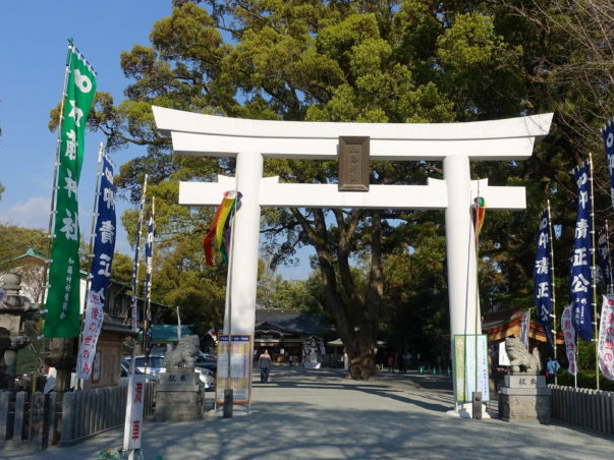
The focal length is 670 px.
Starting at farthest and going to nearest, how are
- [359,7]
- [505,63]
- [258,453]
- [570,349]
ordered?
[359,7], [505,63], [570,349], [258,453]

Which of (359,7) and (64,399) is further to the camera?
(359,7)

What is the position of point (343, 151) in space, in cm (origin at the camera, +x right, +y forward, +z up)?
(85, 1551, 183)

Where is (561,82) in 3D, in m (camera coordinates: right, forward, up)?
(7.30, 19.03, 4.21)

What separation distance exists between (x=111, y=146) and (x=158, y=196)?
3712 mm

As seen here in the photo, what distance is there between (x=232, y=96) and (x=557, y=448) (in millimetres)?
17345

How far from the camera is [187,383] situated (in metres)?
12.5

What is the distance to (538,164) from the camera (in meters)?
22.3

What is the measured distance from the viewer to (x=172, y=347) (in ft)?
43.0

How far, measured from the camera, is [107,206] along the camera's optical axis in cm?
1116

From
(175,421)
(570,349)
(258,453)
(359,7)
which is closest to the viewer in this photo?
(258,453)

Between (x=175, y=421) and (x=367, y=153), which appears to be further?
(x=367, y=153)

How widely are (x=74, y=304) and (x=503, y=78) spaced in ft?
49.1

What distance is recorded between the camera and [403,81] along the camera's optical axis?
67.4ft

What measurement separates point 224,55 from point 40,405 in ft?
55.5

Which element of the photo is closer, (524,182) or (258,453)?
(258,453)

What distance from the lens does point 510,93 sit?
66.2 feet

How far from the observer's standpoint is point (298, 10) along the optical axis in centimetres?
2341

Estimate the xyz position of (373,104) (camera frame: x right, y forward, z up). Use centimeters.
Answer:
(203, 2042, 384)

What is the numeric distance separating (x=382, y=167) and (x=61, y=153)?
590 inches

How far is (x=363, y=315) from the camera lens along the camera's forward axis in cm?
2544

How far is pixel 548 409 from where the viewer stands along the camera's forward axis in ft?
41.3

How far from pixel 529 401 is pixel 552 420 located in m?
0.78
